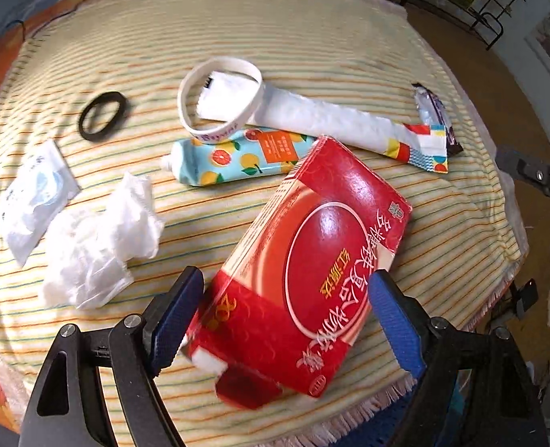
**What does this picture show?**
Dark gripper fingers reach around a red package on a striped cloth, with tubes, rings, a crumpled white item and small packets lying nearby.

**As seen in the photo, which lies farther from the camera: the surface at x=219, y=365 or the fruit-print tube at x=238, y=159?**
fruit-print tube at x=238, y=159

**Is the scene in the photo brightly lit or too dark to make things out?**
Brightly lit

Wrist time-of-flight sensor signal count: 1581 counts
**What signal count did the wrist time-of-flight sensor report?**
1581 counts

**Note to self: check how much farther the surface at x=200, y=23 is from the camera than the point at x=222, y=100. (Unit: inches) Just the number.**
1.1

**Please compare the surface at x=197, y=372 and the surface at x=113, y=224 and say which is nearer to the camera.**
surface at x=113, y=224

